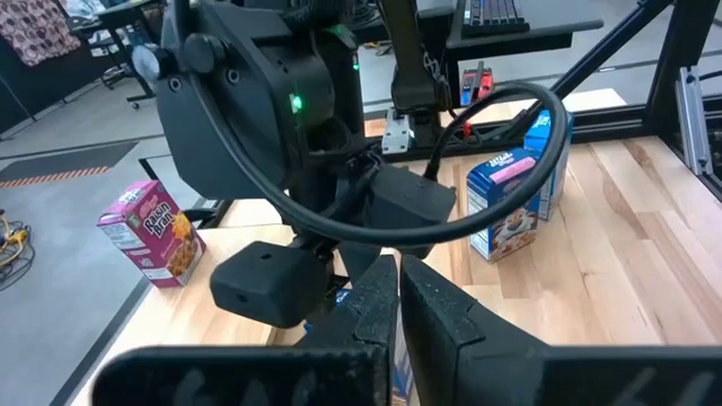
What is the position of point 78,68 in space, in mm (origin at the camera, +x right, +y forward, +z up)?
(-3904, 4936, 1888)

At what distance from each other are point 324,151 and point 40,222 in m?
3.28

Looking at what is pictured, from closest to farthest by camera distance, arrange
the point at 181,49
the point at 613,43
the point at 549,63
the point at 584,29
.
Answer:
the point at 181,49, the point at 613,43, the point at 584,29, the point at 549,63

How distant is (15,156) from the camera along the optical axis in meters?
3.71

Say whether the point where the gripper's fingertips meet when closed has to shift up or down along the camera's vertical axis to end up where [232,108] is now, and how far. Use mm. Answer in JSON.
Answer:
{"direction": "up", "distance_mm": 57}

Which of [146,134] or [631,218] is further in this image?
[146,134]

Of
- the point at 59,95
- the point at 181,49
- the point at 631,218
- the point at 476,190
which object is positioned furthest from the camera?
the point at 59,95

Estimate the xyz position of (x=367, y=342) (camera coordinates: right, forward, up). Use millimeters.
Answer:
(0, 59, -22)

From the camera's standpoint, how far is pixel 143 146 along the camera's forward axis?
126.83 inches

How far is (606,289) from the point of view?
389 mm

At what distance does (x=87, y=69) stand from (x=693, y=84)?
650.2 cm

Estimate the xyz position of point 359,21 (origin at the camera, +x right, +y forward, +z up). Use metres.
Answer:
(-0.013, 0.936, 0.475)

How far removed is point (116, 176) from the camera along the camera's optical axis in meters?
2.88

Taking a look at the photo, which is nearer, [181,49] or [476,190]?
[181,49]

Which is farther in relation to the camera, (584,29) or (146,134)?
(146,134)

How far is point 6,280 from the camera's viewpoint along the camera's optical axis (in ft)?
6.98

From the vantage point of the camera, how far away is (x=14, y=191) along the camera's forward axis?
10.039ft

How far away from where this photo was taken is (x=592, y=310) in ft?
1.23

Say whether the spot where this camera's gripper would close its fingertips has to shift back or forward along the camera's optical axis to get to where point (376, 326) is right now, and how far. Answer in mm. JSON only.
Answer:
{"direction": "back", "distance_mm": 45}

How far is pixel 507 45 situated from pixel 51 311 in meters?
2.34

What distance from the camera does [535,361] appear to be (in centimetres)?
3.6

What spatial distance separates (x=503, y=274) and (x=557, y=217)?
124mm

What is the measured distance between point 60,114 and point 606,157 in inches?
231.80

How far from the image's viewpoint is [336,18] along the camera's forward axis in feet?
0.58

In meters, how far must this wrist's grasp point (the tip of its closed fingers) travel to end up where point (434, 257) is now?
0.38

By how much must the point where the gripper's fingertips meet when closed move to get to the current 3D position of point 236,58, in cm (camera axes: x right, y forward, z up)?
(-5.8, 2.6, 7.4)

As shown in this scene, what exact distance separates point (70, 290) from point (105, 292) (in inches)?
10.03
